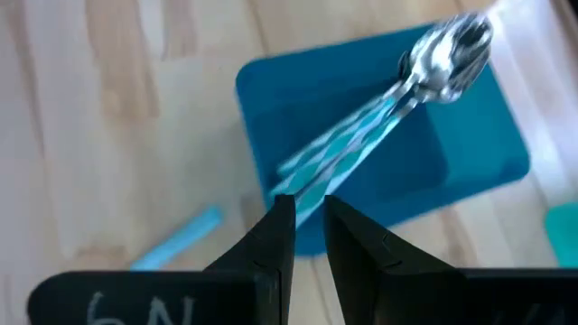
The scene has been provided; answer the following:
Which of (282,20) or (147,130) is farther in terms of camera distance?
(282,20)

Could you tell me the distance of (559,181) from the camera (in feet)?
0.916

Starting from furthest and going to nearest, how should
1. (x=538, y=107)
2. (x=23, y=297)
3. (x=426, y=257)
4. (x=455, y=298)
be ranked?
(x=538, y=107) > (x=23, y=297) > (x=426, y=257) > (x=455, y=298)

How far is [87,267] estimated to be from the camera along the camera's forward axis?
208 millimetres

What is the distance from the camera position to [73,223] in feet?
0.696

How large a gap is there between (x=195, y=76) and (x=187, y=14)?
0.194 feet

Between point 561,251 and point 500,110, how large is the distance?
0.149 m

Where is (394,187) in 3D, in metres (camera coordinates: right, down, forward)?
(0.092, 0.022, 0.251)

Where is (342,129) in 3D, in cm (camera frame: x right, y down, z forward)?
(4.2, -2.4, 22.5)

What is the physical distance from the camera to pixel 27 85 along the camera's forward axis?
226 mm

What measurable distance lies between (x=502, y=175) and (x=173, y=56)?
0.893 ft

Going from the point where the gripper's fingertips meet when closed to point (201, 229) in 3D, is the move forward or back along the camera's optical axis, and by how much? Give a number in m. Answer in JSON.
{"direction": "forward", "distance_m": 0.108}

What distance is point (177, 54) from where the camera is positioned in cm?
24.9

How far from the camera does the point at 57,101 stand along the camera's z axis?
22.7 cm

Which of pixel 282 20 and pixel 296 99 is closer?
pixel 296 99

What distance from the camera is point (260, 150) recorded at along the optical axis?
0.240 m

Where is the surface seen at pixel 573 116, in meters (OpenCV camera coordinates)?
(0.292, -0.046, 0.297)

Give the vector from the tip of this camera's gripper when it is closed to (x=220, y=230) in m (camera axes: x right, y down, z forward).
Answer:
(-0.062, 0.035, 0.117)

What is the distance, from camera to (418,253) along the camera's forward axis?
0.065m

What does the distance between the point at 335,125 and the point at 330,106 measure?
3.2 centimetres

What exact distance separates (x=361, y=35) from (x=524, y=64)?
0.580 feet

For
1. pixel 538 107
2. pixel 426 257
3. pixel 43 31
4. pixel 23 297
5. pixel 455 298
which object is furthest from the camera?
pixel 538 107

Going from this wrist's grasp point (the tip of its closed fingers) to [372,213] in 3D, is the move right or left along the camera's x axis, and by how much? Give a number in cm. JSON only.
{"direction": "right", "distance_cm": 6.0}

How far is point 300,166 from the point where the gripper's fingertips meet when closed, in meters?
0.117

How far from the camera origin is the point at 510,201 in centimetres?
26.8

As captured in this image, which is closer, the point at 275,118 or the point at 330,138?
the point at 330,138

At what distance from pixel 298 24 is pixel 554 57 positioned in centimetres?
27.5
